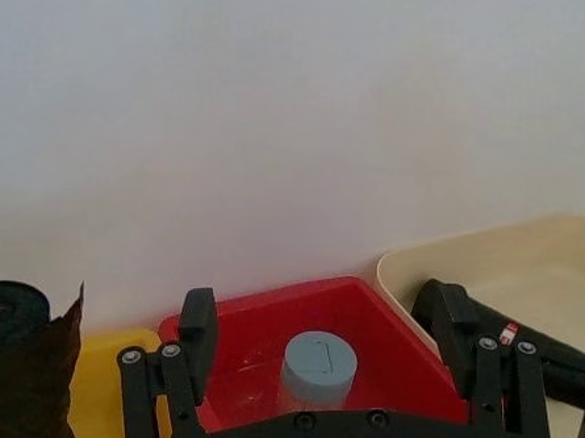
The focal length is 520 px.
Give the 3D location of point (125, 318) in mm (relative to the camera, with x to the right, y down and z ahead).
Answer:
(-119, 72, 374)

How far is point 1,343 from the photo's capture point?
217 mm

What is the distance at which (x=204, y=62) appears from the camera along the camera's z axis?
30.5 centimetres

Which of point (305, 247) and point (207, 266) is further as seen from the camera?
point (305, 247)

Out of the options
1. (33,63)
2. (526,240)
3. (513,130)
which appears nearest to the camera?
(33,63)

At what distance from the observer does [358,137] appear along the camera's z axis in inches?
15.21

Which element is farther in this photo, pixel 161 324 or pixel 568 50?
pixel 568 50

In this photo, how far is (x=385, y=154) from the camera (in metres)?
0.408

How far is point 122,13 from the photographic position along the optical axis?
0.897 ft

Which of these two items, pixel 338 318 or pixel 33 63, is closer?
pixel 33 63

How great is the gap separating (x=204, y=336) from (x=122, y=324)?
24.2 centimetres

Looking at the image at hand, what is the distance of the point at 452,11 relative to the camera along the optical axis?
0.366 metres

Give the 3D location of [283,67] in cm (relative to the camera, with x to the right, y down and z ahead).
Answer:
(-0.5, -9.5, 33.0)

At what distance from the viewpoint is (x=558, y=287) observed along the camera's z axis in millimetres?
571

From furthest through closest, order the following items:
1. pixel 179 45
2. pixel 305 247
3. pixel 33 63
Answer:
pixel 305 247 > pixel 179 45 > pixel 33 63

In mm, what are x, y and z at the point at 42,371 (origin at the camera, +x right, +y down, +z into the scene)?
(-111, 68, 232)

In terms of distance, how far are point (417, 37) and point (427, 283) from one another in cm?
23.3

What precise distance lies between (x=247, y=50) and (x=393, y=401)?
28.0cm

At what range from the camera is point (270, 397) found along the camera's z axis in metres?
0.406

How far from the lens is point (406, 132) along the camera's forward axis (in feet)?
1.331

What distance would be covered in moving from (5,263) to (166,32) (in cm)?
16.5

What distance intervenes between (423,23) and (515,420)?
303 mm

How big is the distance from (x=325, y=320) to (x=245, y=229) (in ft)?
0.379
